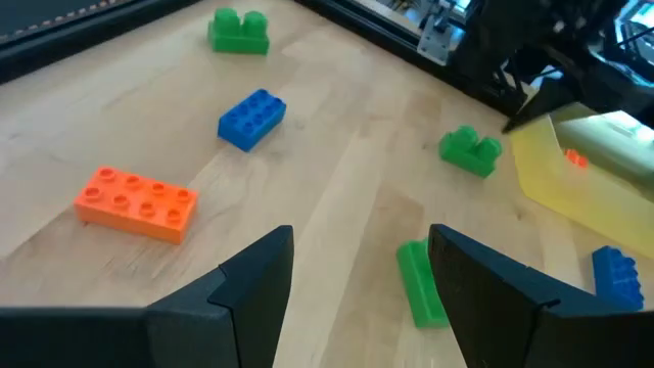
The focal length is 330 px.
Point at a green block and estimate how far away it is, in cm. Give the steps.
Pixel: (235, 37)
Edges: (209, 29), (266, 32)
Apparent span = √((266 − 209)² + (32 − 29)²) = 57 px
Actual span ≈ 6.1 cm
Depth = focal length × actual span ÷ apparent span = 330 × 6.1 ÷ 57 = 35.3 cm
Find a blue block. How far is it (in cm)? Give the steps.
Pixel: (255, 116)
Edges: (237, 105), (265, 134)
Apparent span = √((265 − 237)² + (134 − 105)²) = 40 px
Actual span ≈ 3.4 cm
Depth = focal length × actual span ÷ apparent span = 330 × 3.4 ÷ 40 = 28.1 cm
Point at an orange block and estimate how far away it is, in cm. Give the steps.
Pixel: (128, 202)
Edges: (128, 231), (141, 177)
Apparent span = √((141 − 128)² + (231 − 177)²) = 56 px
Actual span ≈ 3.6 cm
Depth = focal length × actual span ÷ apparent span = 330 × 3.6 ÷ 56 = 21.2 cm
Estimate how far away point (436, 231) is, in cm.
9.9
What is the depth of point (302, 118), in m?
0.34
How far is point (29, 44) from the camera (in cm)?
25.7
